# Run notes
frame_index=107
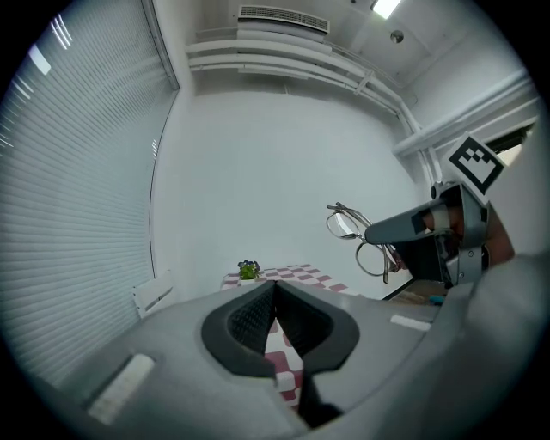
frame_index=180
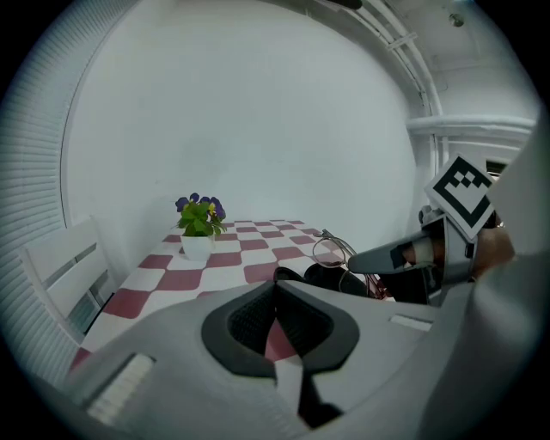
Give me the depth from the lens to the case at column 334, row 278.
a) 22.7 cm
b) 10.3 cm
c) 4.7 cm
a
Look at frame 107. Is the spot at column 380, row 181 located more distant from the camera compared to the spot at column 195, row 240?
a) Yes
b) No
a
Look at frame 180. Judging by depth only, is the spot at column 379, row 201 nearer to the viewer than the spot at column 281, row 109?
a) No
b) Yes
a
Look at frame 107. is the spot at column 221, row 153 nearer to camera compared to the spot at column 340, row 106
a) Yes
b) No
a
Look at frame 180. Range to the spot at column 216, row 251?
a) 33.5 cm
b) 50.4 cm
a
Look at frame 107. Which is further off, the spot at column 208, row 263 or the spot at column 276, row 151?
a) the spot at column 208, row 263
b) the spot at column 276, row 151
b
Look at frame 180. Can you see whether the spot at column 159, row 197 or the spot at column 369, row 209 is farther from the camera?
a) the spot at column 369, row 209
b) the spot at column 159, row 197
a
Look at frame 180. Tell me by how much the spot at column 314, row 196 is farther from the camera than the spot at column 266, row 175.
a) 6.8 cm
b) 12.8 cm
b
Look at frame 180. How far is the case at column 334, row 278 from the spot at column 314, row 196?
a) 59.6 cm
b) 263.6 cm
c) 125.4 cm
a
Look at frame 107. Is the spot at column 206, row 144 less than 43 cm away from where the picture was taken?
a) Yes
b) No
b
